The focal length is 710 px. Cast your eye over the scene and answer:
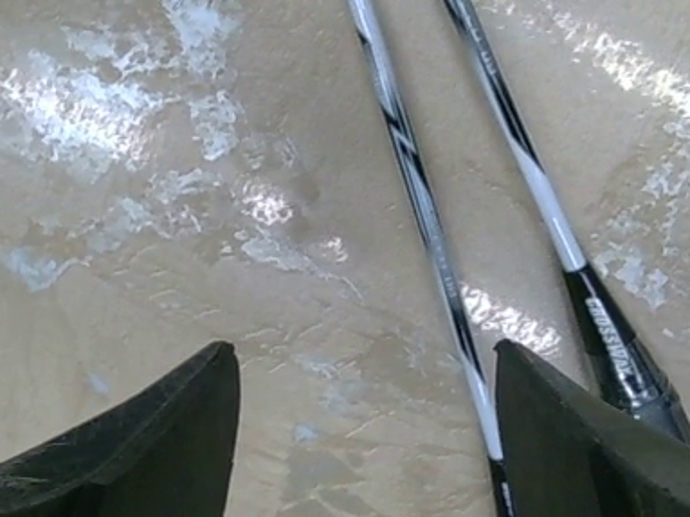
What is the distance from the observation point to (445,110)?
22.0cm

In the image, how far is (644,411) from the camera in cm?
22.1

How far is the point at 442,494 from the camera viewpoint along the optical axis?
261 mm

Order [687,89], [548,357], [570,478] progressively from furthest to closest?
[548,357] → [687,89] → [570,478]

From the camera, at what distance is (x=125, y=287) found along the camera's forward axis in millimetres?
244

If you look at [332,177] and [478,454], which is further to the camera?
[478,454]

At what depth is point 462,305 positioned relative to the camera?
0.780 ft

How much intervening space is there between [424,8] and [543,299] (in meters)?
0.101

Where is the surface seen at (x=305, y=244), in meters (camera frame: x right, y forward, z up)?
(-0.013, 0.235, 0.005)

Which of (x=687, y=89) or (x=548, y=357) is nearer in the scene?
(x=687, y=89)

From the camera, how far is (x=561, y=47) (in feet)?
0.695

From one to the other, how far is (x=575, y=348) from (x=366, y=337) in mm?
72

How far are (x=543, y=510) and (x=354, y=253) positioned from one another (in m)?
0.139

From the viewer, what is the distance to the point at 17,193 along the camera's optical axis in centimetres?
23.6

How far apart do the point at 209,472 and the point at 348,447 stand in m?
0.143

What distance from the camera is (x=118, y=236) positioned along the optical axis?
0.239m

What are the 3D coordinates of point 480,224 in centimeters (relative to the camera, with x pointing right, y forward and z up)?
(4.4, 22.9, 1.1)

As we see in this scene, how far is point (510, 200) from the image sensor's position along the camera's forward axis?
0.227 meters

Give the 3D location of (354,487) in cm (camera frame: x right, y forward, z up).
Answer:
(0.3, 26.2, -8.5)

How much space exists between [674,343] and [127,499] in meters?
0.208

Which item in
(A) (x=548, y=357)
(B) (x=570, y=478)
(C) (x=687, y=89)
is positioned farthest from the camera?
(A) (x=548, y=357)

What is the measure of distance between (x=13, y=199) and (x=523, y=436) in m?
0.189

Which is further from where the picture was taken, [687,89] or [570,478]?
[687,89]
